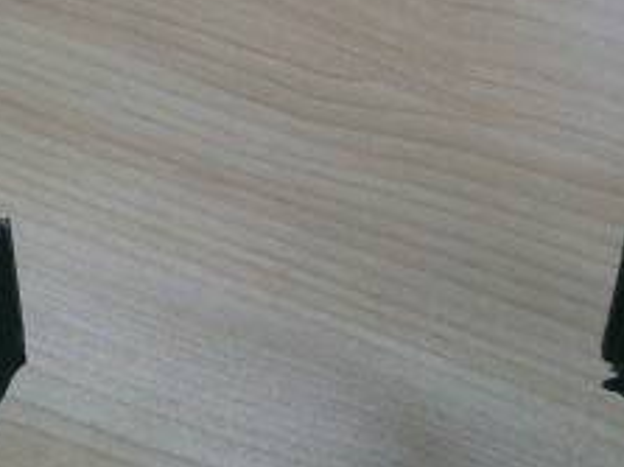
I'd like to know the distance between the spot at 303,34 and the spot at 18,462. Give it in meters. 0.146
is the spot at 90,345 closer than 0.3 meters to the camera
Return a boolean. True
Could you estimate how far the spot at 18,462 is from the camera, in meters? 0.125
